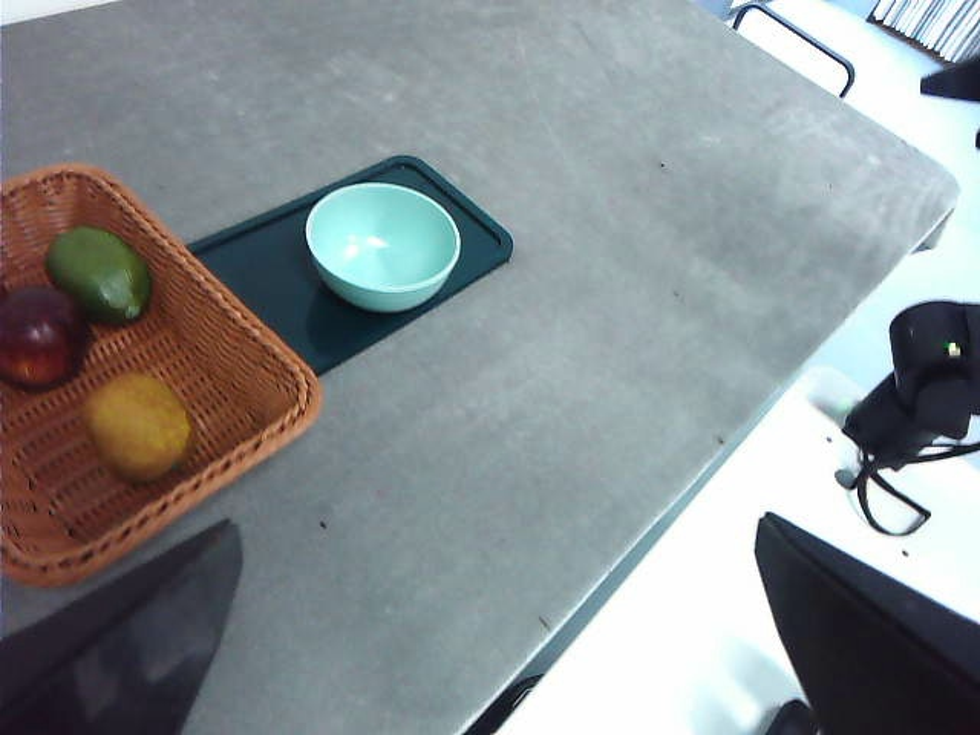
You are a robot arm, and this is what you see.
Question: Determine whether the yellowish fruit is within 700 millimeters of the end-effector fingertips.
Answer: Yes.

